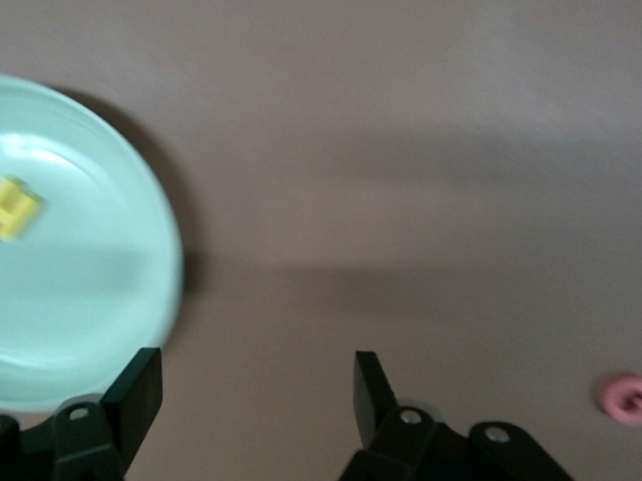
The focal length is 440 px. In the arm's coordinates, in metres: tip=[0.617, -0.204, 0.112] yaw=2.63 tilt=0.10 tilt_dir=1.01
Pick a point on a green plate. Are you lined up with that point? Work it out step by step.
Green plate: pixel (35, 318)
Where the gripper would land: (269, 279)
Gap right in the image ≈ -0.150 m
Gap up in the image ≈ -0.020 m
Image right, in the arm's axes = (cos(yaw), sin(yaw)) = (cos(2.63), sin(2.63)) = (-0.872, 0.490)
Image up, in the arm's axes = (-sin(yaw), cos(yaw)) = (-0.490, -0.872)
Move = gap right × image right + gap up × image up = -0.150 × (-0.872, 0.490) + (-0.020) × (-0.490, -0.872) = (0.141, -0.056) m
Target = tip + move = (0.617, -0.204) + (0.141, -0.056) = (0.758, -0.260) m
Length of the move = √(0.141² + (-0.056)²) = 0.152 m
Lined up (within 0.02 m)? 0.152 ≥ 0.02, so no
